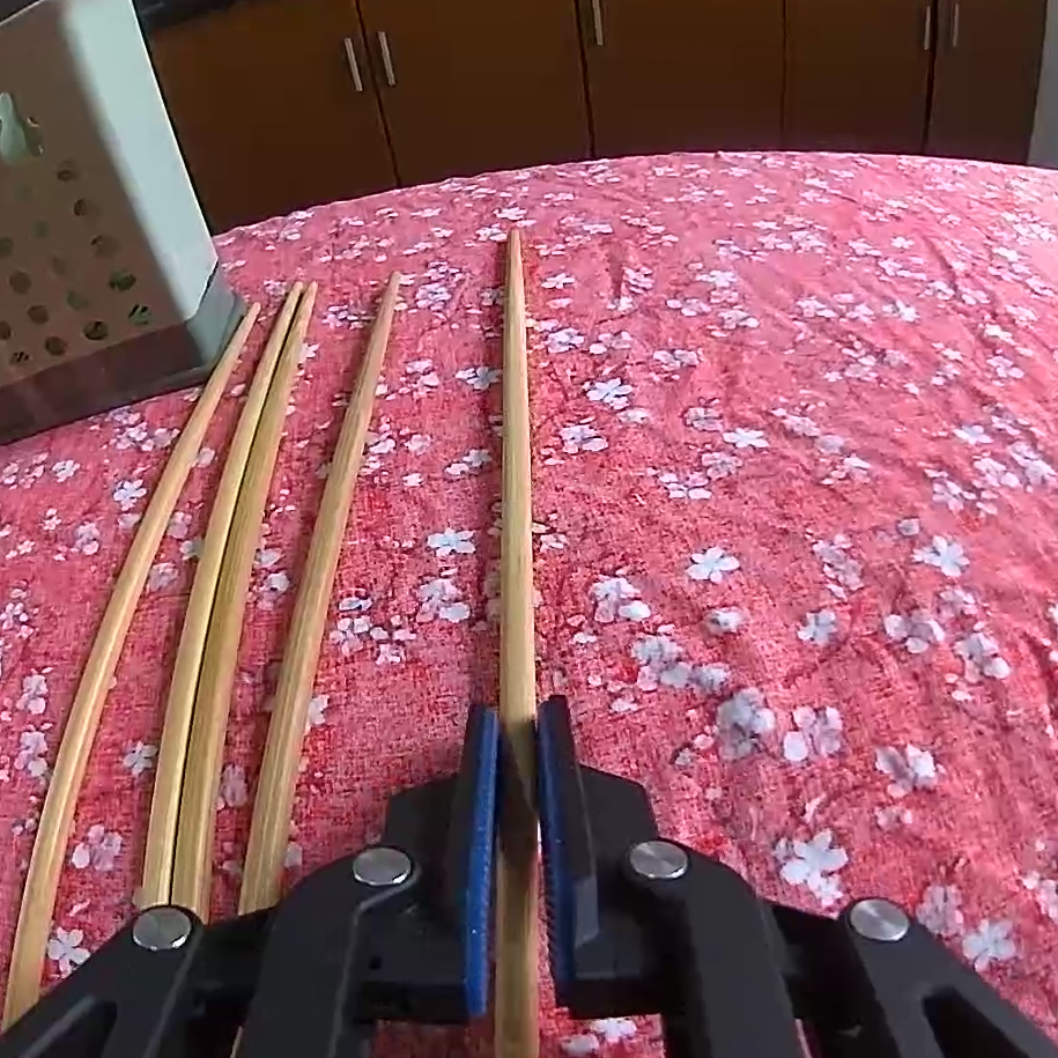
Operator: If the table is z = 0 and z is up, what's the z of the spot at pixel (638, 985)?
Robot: About 49 mm.
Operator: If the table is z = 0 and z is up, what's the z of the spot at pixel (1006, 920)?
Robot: About 0 mm.
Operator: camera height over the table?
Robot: About 124 mm.
